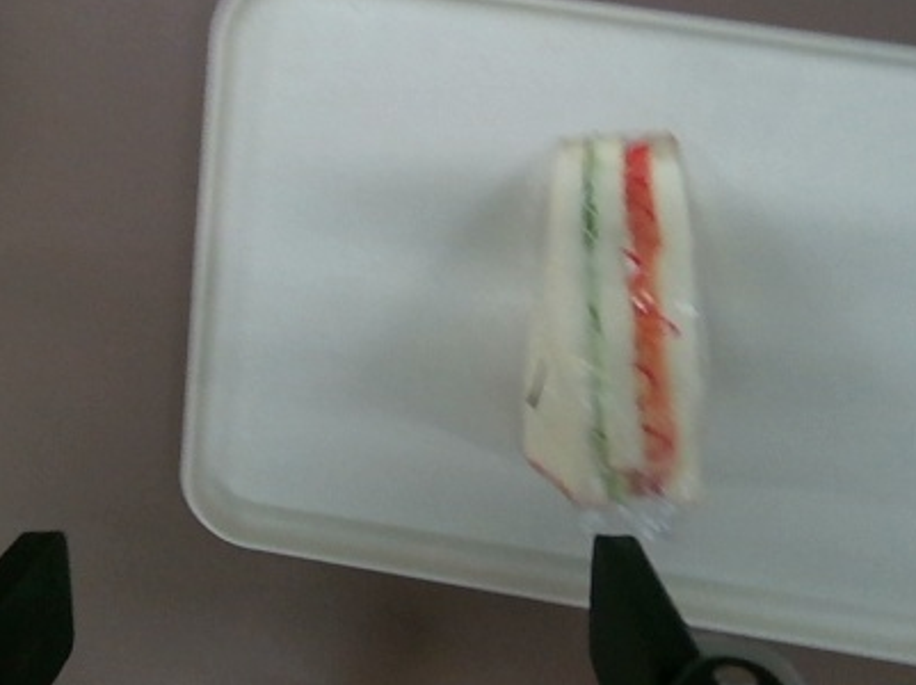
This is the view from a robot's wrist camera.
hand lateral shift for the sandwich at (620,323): Right 90 mm
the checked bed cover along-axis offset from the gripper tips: No checked bed cover in this image
